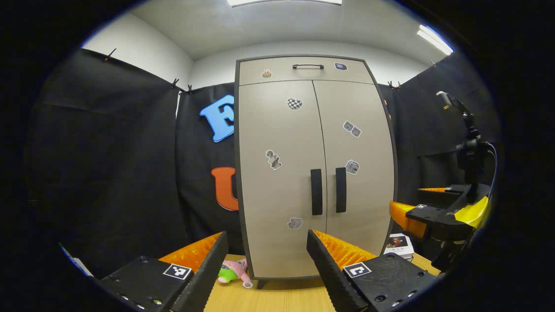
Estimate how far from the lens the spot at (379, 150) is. 42.0 centimeters
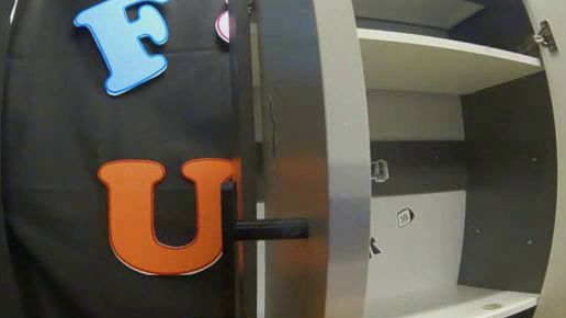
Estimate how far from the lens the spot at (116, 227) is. 70.2 centimeters
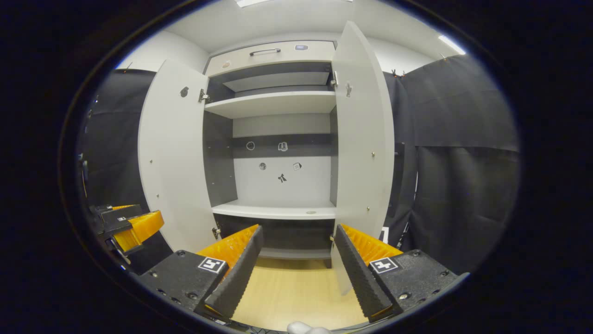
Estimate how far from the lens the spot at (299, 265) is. 45.7 centimeters
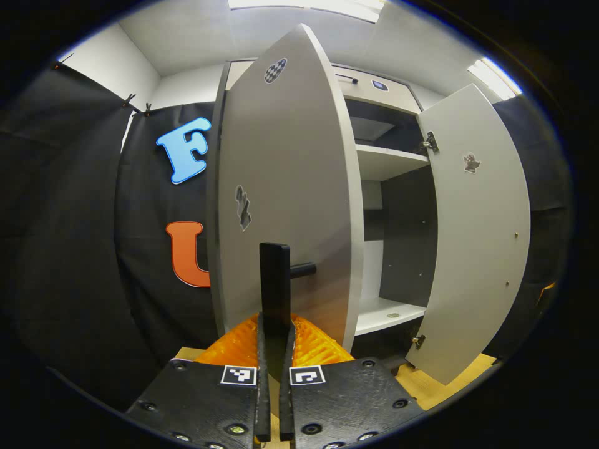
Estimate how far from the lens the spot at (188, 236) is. 68.1 centimeters
